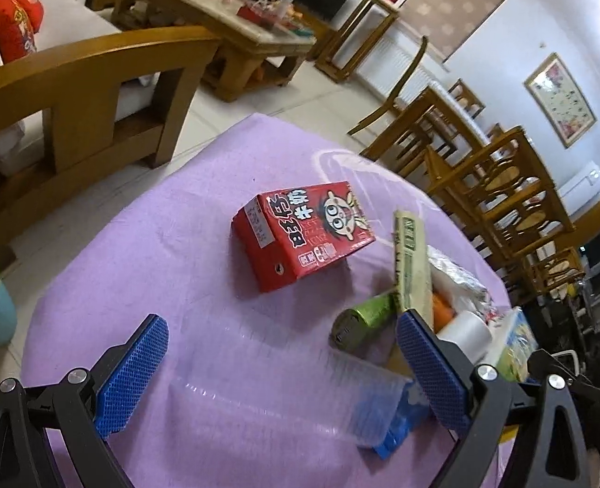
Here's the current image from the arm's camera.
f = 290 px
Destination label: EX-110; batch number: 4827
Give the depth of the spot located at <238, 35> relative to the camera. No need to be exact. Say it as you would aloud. One hundred eighteen centimetres.
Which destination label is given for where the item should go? The destination label is EX-110.
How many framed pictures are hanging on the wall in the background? One
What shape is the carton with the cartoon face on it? It is a rectangular box.
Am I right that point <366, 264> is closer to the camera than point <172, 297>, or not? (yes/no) No.
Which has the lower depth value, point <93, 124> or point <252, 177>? Point <252, 177>.
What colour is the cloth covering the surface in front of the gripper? Light purple
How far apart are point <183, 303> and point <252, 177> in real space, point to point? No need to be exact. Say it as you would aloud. Eleven centimetres.
